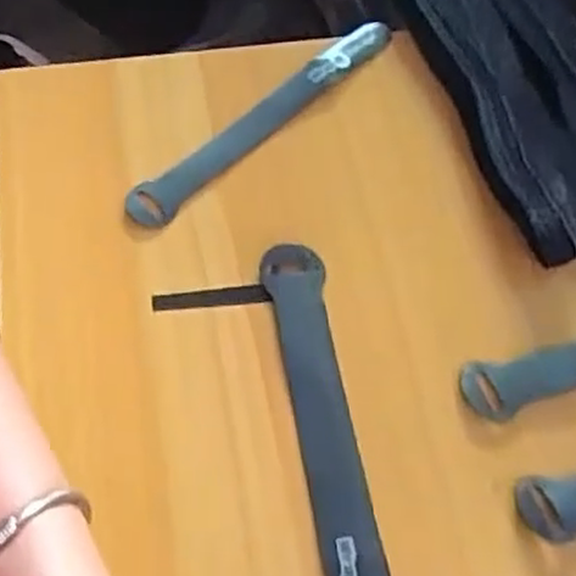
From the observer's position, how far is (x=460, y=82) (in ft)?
1.534

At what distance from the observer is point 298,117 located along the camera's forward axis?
453 mm

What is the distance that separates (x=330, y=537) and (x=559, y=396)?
13.0cm

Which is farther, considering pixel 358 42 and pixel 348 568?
pixel 358 42

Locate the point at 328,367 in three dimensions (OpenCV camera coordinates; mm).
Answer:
(16, 35, 399)

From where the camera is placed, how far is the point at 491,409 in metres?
0.406

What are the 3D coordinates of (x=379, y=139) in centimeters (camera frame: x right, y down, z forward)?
(4.9, -8.5, 45.0)

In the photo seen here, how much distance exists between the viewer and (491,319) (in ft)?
1.394

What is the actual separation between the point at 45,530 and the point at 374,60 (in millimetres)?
342

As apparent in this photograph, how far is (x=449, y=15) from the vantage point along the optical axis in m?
0.487

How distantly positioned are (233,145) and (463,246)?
13.1 cm

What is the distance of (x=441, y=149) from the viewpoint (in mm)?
455

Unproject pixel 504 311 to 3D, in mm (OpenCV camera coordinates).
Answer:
(104, 8, 430)

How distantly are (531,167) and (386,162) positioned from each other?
0.073m

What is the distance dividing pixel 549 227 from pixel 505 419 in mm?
99

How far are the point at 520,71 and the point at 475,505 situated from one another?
24.3 centimetres

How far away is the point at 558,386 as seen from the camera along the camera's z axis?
0.419m

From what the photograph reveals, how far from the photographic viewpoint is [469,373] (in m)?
0.411

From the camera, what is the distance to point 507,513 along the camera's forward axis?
390 mm
